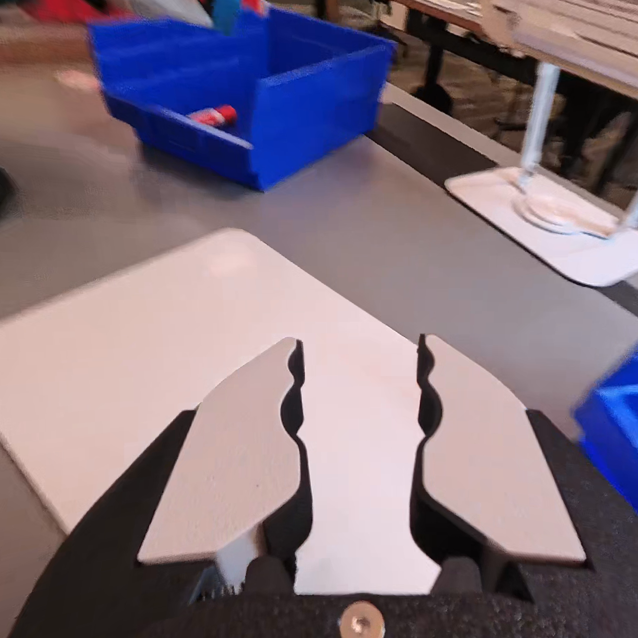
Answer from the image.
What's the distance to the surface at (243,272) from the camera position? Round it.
34 cm
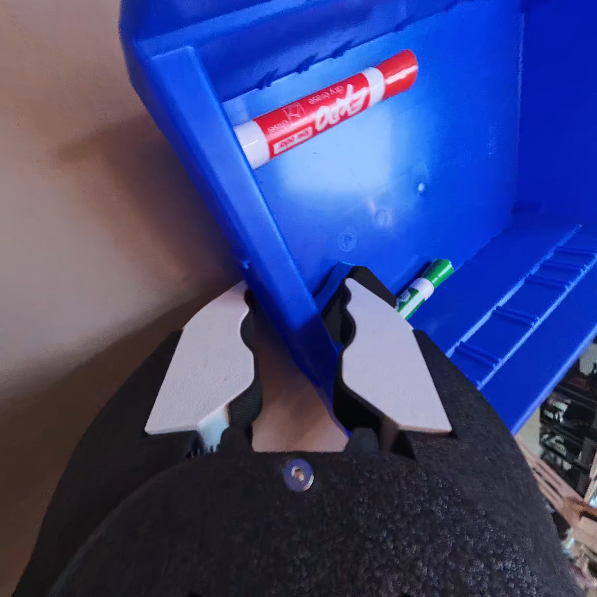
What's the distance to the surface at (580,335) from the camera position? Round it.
16 cm
